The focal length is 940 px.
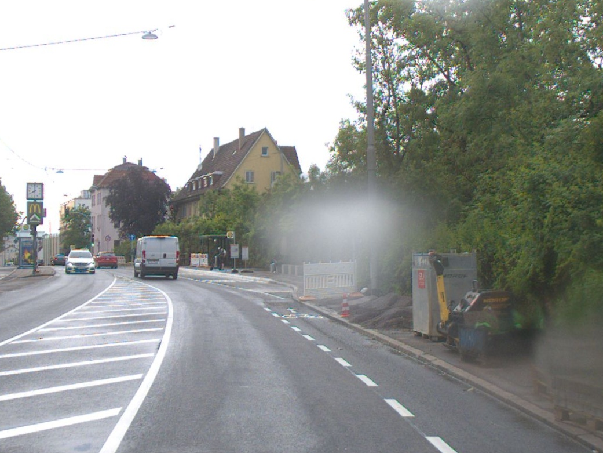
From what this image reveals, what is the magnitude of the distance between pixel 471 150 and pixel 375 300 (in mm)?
10778

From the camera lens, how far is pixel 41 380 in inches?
424

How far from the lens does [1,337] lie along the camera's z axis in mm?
16488

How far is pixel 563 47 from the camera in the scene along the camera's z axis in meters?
19.6

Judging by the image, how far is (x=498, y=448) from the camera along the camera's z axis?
742 cm

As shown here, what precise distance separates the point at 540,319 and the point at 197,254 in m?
65.7

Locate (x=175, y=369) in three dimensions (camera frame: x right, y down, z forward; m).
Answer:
(-1.63, 1.77, 12.05)

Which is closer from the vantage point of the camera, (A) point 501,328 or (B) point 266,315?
(A) point 501,328

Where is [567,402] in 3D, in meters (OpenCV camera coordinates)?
(2.36, 1.49, 8.34)

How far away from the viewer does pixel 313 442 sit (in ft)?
24.9

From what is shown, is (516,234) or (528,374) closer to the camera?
(528,374)

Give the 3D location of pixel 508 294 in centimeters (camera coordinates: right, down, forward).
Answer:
(304, 96, 1384)

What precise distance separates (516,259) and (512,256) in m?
0.08

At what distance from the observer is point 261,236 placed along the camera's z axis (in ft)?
244

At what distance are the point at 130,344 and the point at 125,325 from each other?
14.2ft

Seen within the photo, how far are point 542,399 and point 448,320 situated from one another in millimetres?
4365

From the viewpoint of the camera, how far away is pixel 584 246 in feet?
43.7

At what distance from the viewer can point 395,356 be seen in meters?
14.3

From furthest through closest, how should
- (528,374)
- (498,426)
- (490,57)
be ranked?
1. (490,57)
2. (528,374)
3. (498,426)

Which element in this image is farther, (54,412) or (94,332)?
(94,332)

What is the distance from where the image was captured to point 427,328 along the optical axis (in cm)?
1596

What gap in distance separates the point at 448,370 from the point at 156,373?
151 inches

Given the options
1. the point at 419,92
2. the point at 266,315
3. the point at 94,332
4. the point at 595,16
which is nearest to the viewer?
the point at 595,16
